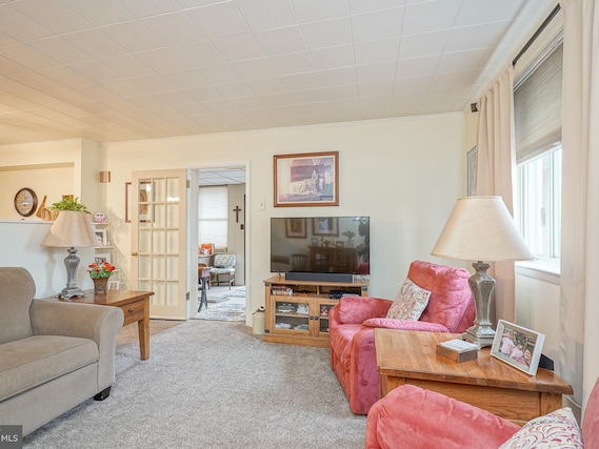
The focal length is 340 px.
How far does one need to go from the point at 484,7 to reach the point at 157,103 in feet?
9.44

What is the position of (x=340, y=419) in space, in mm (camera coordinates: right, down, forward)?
(252, 1214, 2117)

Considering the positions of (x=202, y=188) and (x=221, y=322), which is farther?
(x=202, y=188)

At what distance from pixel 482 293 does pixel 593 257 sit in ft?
1.80

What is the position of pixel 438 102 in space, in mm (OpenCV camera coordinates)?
(1403, -1238, 3486)

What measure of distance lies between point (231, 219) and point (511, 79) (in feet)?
21.1

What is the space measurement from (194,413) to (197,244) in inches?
116

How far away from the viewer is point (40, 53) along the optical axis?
2383 millimetres

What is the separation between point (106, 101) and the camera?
329cm

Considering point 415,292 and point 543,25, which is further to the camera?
point 415,292

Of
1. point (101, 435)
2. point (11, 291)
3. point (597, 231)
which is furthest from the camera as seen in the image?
point (11, 291)

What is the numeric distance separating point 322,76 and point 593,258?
2269 millimetres

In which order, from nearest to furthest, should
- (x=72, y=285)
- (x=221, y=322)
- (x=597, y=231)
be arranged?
(x=597, y=231) → (x=72, y=285) → (x=221, y=322)

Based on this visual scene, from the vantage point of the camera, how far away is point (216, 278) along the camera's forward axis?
7419 millimetres

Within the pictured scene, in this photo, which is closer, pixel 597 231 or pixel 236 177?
pixel 597 231

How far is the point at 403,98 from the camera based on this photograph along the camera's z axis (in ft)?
11.0

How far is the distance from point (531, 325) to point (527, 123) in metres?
1.31

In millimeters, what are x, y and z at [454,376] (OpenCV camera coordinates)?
(640, 634, 1429)

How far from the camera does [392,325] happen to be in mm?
2180

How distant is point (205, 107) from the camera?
11.6ft

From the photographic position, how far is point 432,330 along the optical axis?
2.18 m

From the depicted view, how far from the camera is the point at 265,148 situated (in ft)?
14.1

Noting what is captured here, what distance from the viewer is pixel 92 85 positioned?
9.62 feet
